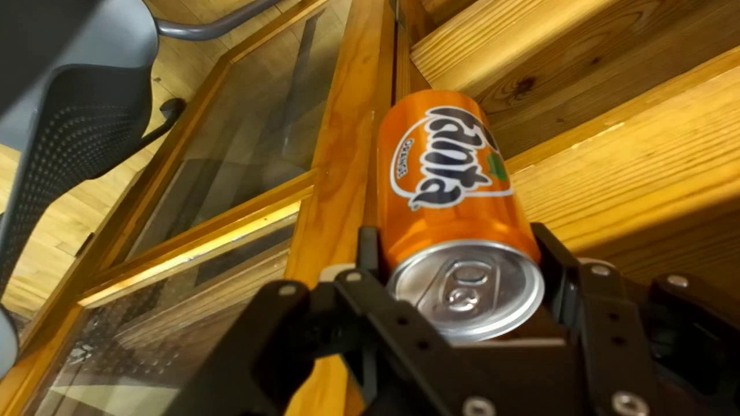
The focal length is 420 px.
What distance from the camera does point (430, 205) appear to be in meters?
0.145

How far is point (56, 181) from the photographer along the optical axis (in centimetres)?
46.3

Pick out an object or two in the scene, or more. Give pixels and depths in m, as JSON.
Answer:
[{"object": "orange can", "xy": [454, 185], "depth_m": 0.150}]

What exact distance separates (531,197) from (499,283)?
223mm

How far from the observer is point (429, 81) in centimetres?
66.2

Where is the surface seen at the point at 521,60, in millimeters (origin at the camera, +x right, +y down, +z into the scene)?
(221, -219, 629)

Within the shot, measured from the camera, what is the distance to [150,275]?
1.487 feet

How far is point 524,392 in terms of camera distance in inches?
3.25

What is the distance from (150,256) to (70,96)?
18.3cm

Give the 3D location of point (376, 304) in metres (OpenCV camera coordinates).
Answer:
(0.001, 0.024, 0.105)

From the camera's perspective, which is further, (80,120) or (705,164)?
(80,120)

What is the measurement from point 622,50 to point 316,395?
0.647 m

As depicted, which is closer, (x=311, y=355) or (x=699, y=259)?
(x=311, y=355)

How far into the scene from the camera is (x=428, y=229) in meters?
0.138

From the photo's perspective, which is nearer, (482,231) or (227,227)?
(482,231)

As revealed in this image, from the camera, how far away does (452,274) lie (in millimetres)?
141

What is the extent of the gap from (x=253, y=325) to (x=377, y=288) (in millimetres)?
34

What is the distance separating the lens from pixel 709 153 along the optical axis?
0.993ft
